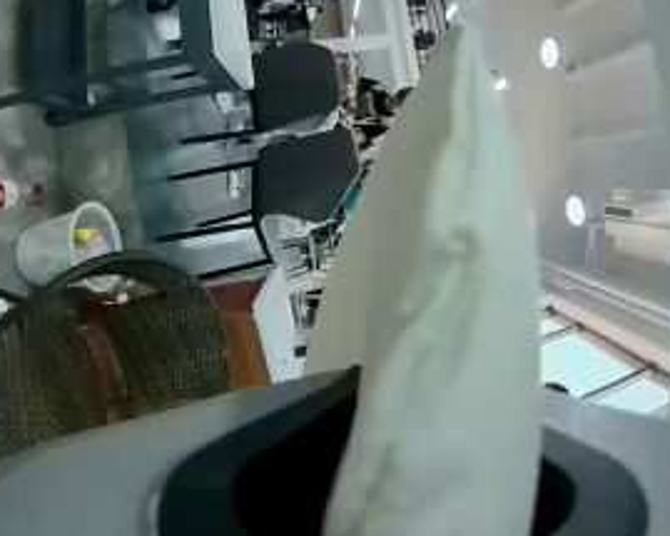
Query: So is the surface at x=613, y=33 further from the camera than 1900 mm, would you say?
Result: Yes
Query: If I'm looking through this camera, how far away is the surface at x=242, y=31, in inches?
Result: 44.0 in
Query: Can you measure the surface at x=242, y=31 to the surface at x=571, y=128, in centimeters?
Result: 597.3 cm
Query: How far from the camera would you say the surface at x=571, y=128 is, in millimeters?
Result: 5104 mm
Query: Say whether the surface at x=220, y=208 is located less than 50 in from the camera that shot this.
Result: No
